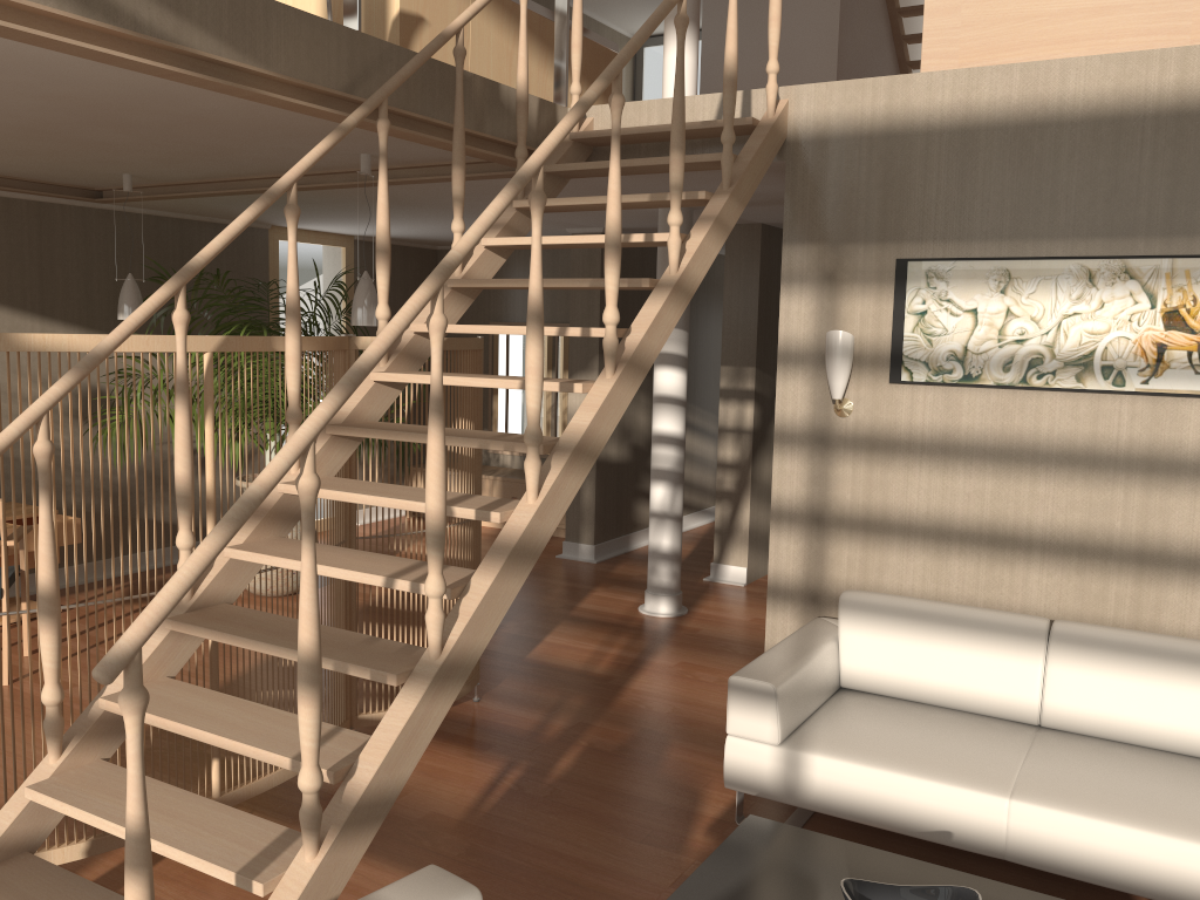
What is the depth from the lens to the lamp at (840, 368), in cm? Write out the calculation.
Edges: (839, 329), (839, 417)
Actual size parallel to the image plane ~ 35.1 cm
Size in pixels = 417 - 329 = 88 px
Focal length ~ 1040 px
Depth = focal length * actual size / size in pixels = 1040 * 35.1 / 88 = 414.8 cm
